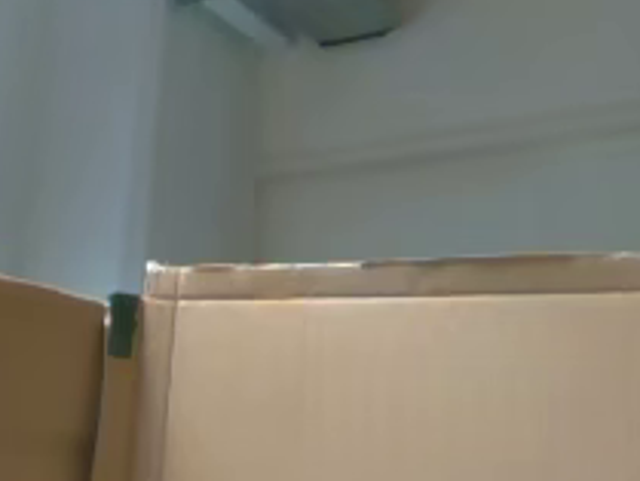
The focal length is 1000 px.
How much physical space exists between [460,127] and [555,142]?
1.182 feet

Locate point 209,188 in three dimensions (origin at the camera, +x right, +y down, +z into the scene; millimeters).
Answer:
(-408, -197, 3674)

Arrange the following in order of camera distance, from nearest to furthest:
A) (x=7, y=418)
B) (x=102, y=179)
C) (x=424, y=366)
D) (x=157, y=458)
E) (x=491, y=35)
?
(x=7, y=418) < (x=424, y=366) < (x=157, y=458) < (x=102, y=179) < (x=491, y=35)

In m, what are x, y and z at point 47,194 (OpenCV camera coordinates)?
(-0.955, -0.164, 3.471)

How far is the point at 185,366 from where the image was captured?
102.3 cm

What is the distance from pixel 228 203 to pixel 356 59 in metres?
0.78

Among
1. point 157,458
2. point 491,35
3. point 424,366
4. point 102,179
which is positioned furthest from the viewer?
point 491,35

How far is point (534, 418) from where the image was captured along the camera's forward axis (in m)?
0.87

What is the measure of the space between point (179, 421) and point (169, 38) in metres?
2.71

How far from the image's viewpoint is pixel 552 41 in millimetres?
3569

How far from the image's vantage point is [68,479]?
90.3cm

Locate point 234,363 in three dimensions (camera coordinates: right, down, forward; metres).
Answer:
(-0.085, 0.120, 1.001)

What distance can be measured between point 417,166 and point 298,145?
526 millimetres

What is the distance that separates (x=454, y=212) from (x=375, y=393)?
8.950 feet

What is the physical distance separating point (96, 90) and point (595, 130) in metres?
1.75

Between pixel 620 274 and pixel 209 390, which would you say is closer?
pixel 620 274

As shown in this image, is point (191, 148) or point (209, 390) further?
point (191, 148)

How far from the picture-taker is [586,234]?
11.133ft

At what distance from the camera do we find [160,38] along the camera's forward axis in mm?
3435

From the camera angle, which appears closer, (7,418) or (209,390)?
(7,418)

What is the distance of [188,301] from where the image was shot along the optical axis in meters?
1.04

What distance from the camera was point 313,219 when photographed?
12.685 feet

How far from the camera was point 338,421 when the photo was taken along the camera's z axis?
3.091ft
